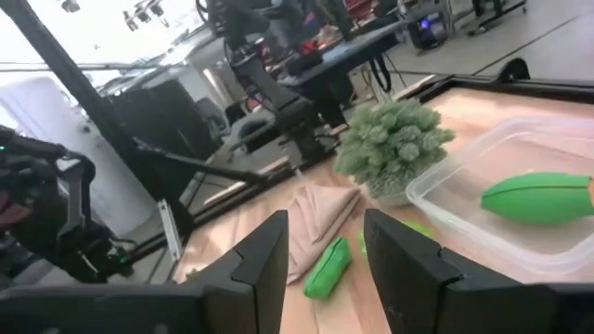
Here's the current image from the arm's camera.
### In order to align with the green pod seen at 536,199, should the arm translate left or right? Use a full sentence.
Relative to my fingers, the green pod seen at 536,199 is on my right.

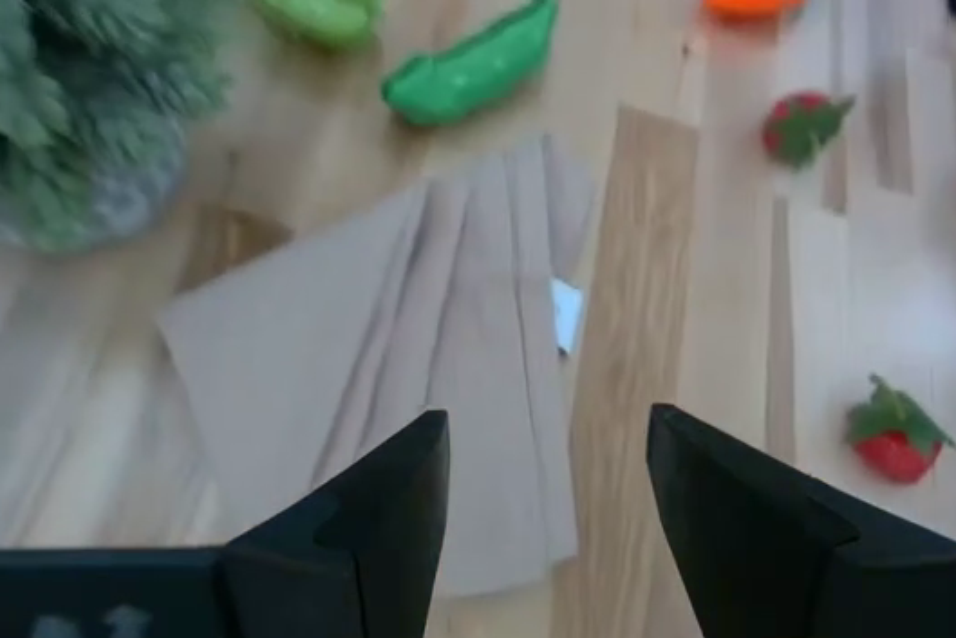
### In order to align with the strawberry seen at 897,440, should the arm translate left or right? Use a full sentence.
Relative to my fingers, the strawberry seen at 897,440 is on my right.

